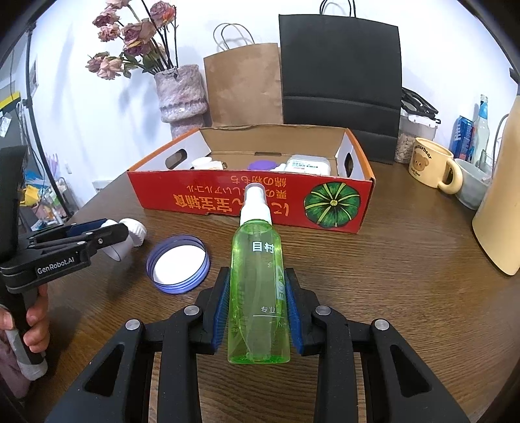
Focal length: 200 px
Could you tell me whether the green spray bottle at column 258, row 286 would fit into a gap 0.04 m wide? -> Yes.
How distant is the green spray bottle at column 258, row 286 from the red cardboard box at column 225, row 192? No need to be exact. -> 0.15 m.
